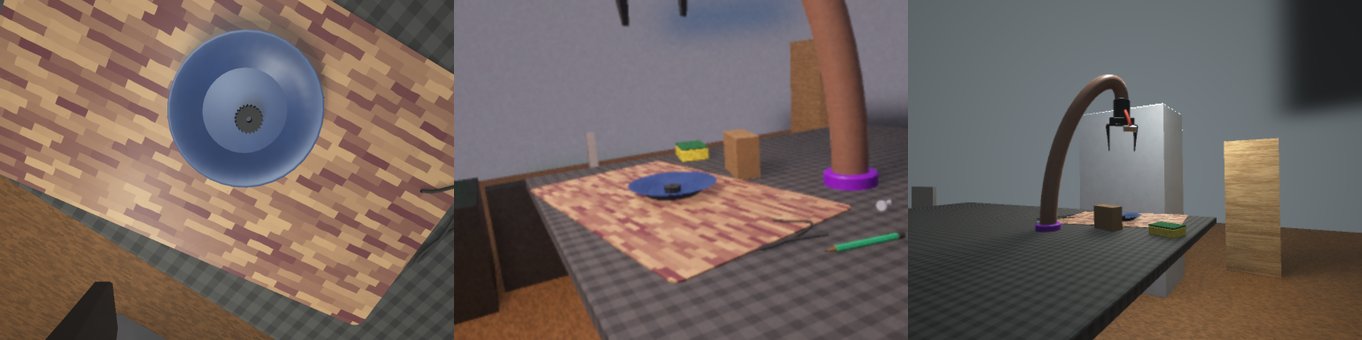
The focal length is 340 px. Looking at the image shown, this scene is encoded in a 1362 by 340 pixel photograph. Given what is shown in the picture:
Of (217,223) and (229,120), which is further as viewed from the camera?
(217,223)

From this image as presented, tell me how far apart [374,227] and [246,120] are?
208 millimetres

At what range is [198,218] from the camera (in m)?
0.407

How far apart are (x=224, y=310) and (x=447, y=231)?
1174 mm

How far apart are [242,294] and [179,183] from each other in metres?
0.174

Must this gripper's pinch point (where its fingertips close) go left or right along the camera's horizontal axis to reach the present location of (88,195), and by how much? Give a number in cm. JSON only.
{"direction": "left", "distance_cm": 18.7}

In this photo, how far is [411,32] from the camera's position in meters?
0.353

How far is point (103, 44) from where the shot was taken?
1.136 feet

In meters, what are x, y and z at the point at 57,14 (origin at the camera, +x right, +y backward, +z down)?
(-0.169, -0.337, -0.156)

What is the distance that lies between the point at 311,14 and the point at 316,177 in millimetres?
176

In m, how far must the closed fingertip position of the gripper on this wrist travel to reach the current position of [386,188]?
0.353

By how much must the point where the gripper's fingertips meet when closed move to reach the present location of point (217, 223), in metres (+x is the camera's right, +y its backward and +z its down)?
(-0.036, -0.320, 0.029)

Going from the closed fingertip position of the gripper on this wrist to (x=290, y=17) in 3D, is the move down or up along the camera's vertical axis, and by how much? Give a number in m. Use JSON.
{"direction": "up", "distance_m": 0.191}

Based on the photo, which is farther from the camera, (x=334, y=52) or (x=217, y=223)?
(x=217, y=223)

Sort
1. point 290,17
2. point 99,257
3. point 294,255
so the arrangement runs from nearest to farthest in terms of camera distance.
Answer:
point 290,17, point 294,255, point 99,257

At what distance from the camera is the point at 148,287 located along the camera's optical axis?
4.546 feet

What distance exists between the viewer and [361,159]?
0.390 m

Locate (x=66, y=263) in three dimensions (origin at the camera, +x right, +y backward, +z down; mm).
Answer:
(-638, -1343, 370)

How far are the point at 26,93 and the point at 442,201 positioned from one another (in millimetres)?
490

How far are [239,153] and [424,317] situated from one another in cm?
34.9

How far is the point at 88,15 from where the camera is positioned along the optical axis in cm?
33.8

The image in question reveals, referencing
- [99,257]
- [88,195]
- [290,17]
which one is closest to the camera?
[290,17]

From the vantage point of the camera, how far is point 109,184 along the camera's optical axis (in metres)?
0.391

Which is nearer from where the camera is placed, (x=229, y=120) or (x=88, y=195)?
(x=229, y=120)

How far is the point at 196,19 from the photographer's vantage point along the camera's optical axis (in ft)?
1.121

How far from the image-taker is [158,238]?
0.414 meters

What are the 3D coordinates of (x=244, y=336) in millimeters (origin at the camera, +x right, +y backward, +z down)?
(76, -1472, 724)
